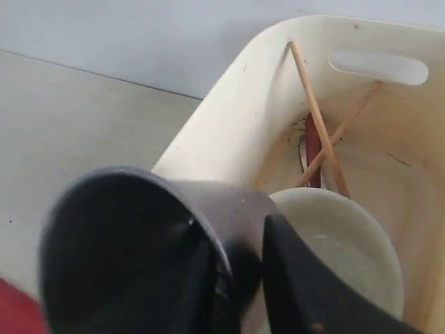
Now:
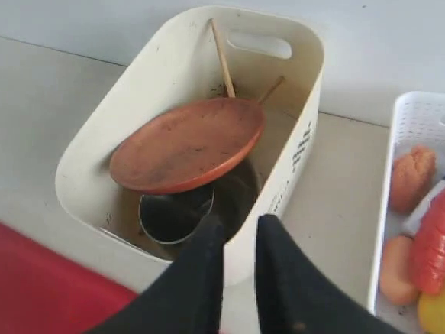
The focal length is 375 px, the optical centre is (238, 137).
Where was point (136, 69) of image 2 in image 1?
[220, 95]
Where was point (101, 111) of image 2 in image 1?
[178, 151]
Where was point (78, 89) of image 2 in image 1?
[122, 120]
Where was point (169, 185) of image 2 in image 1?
hidden
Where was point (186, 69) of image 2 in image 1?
[271, 98]
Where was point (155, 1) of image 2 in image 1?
[236, 12]
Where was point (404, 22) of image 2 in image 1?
out of view
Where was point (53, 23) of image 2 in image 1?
[98, 43]
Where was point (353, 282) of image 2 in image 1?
out of view
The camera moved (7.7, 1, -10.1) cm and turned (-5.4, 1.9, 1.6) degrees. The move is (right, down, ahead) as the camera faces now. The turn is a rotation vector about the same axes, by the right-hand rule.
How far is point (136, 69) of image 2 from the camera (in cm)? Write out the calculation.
Same point in image 1: (220, 95)
Lens distortion: small
With the camera's turn undone = (220, 95) rotated by (5.4, -1.9, -1.6) degrees = (205, 59)
Parallax in x = 205 − 136 = 69 px
Pixels from centre = 205 − 238 = -33 px
Depth = (focal length × move right − pixels from centre × move ahead) ÷ parallax = (375 × 7.7 − (-33) × (-10.1)) ÷ 69 = (2887.5 − 333.3) ÷ 69 = 2554.2 ÷ 69 = 37.0 cm
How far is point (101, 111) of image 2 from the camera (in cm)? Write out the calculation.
Same point in image 1: (178, 151)
Lens distortion: small
With the camera's turn undone = (178, 151) rotated by (5.4, -1.9, -1.6) degrees = (165, 117)
Parallax in x = 165 − 101 = 64 px
Pixels from centre = 165 − 238 = -73 px
Depth = (focal length × move right − pixels from centre × move ahead) ÷ parallax = (375 × 7.7 − (-73) × (-10.1)) ÷ 64 = (2887.5 − 737.3) ÷ 64 = 2150.2 ÷ 64 = 33.6 cm
